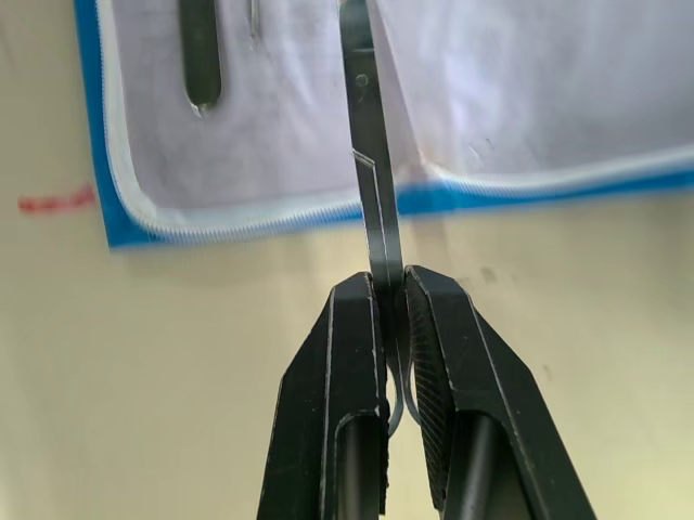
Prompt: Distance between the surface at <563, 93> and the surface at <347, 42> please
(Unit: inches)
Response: About 2.7 inches.

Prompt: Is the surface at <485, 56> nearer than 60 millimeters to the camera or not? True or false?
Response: false

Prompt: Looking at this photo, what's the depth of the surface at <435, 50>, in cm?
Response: It's about 12.3 centimeters away.

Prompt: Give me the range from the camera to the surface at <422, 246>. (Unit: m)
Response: About 0.137 meters.

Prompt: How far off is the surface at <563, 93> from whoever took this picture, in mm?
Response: Looks like 130 millimeters.

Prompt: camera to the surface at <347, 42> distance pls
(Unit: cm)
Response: About 11.9 centimeters from the camera.

